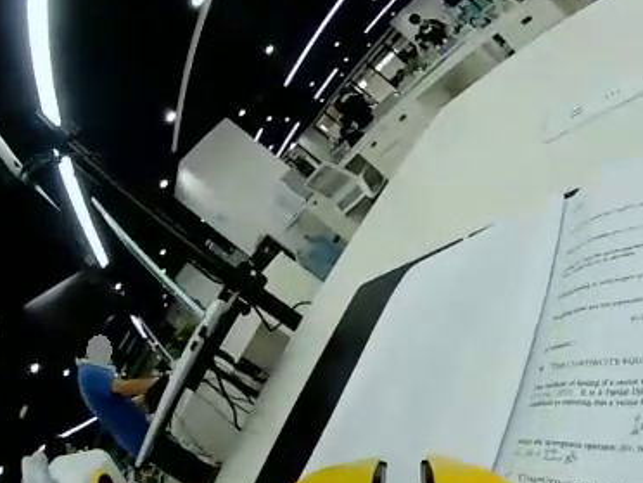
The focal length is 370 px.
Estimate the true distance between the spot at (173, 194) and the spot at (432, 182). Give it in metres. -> 5.17
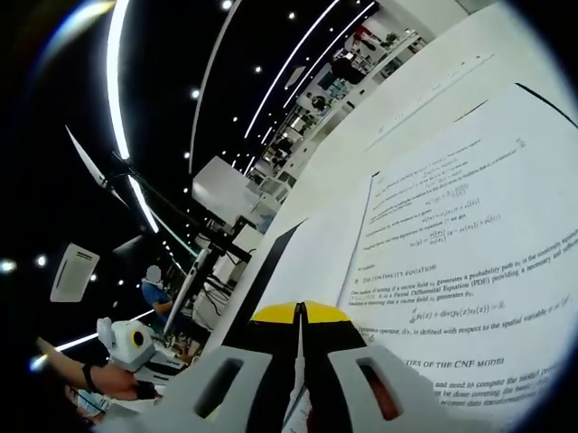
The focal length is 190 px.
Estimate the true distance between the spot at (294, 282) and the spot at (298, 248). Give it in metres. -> 0.08
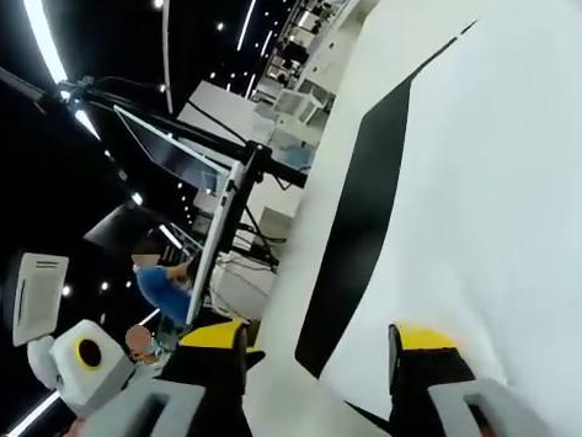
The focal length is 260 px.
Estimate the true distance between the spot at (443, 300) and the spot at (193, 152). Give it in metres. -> 0.37
